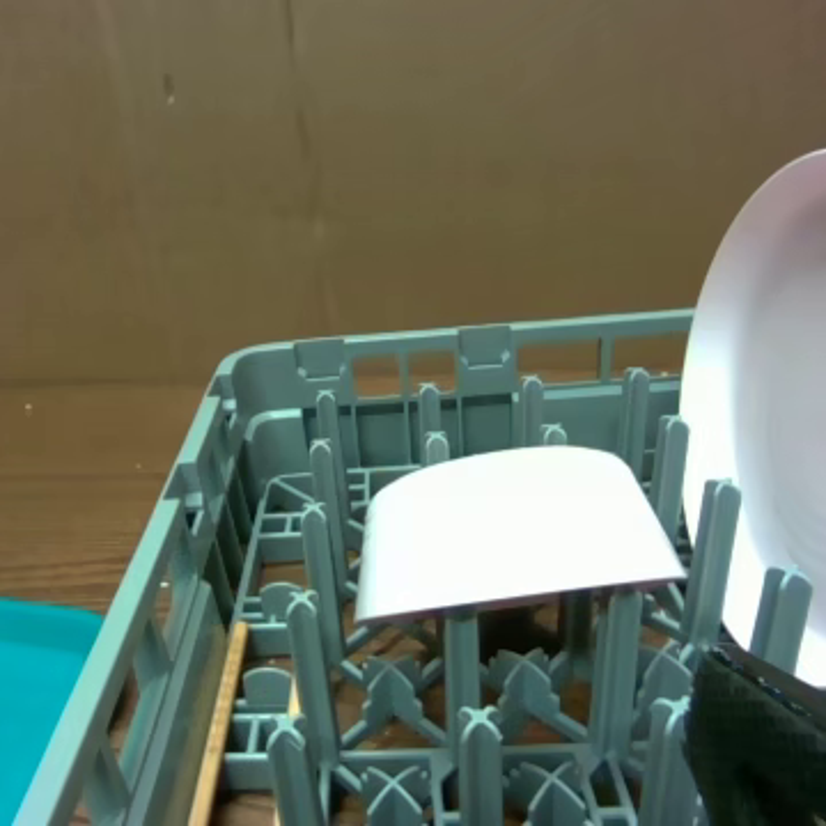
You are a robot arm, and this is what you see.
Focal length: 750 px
How far apart are the fingertips and the bowl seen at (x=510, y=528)? Tell me briefly.
Answer: About 157 millimetres from the bowl.
